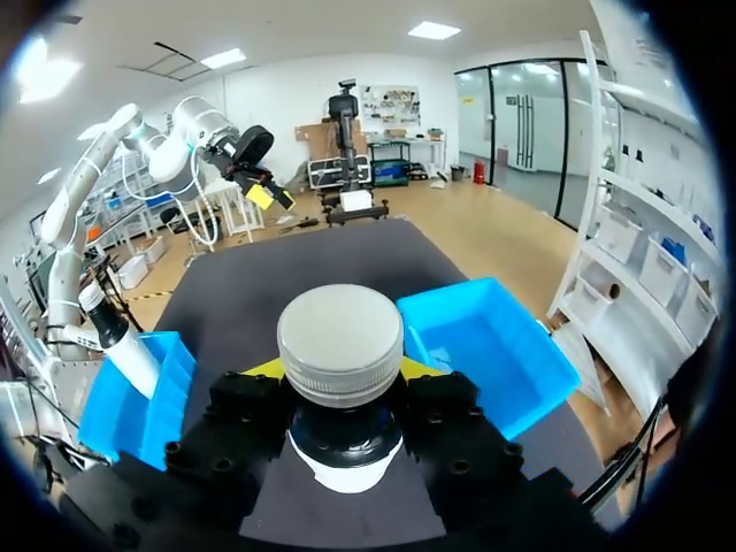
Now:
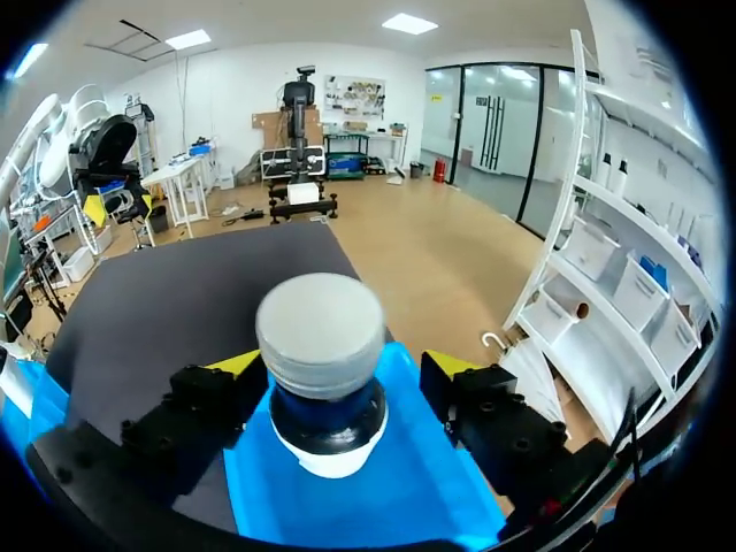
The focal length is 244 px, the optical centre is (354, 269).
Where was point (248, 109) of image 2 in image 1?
[291, 123]
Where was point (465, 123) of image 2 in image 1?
[498, 123]
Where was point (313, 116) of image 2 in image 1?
[355, 127]
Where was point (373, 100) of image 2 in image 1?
[408, 107]
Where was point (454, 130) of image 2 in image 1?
[489, 131]
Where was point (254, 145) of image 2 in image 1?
[300, 157]
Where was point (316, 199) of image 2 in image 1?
[369, 205]
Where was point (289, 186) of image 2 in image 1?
[341, 195]
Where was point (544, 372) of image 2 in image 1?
[585, 353]
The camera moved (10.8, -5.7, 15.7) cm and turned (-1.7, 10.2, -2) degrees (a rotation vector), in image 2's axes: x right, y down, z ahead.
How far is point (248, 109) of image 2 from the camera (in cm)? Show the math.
Same point in image 1: (291, 123)
Lens distortion: too large to triangulate
Estimated depth ≈ 301.0 cm
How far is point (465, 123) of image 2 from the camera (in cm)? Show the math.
Same point in image 1: (498, 123)
Lens distortion: too large to triangulate
Estimated depth ≈ 318.6 cm
